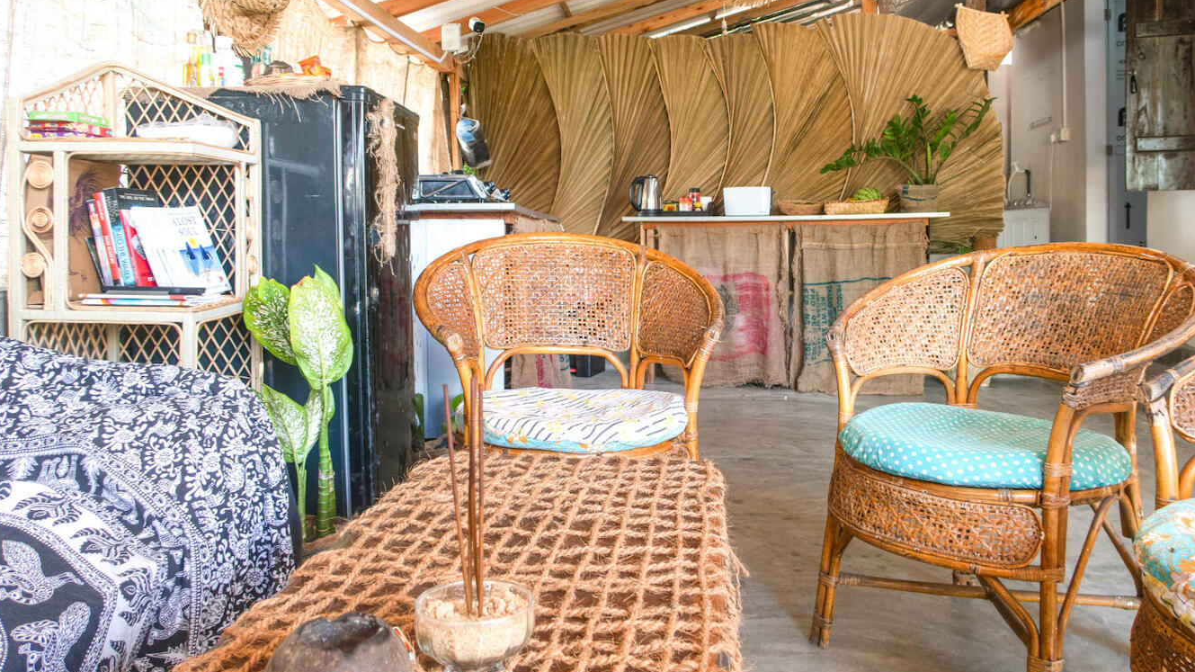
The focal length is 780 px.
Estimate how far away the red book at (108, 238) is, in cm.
214.3
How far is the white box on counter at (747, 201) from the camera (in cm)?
485.5
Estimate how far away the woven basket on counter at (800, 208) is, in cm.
487.5
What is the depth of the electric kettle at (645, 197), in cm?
517.2
